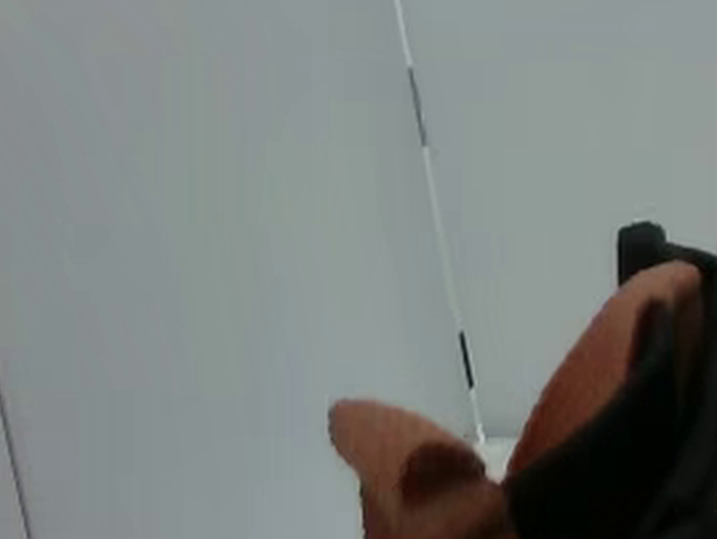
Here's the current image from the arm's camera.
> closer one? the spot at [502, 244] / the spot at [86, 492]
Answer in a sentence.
Weighing the spot at [502, 244] against the spot at [86, 492] for camera distance, the nearer is the spot at [86, 492].
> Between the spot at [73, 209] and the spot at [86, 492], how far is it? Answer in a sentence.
Between the spot at [86, 492] and the spot at [73, 209], the distance is 0.110 m.
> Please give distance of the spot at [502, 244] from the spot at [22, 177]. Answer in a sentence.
The spot at [502, 244] and the spot at [22, 177] sit about 0.424 m from each other.
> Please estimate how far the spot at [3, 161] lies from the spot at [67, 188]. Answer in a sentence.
As the crow flies, the spot at [3, 161] to the spot at [67, 188] is 0.043 m.
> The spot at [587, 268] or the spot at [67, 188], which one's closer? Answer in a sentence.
Comparing the spot at [67, 188] with the spot at [587, 268], the nearer to the camera is the spot at [67, 188].
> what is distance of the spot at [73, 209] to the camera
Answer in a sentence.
The distance from the camera to the spot at [73, 209] comes out to 0.633 m.
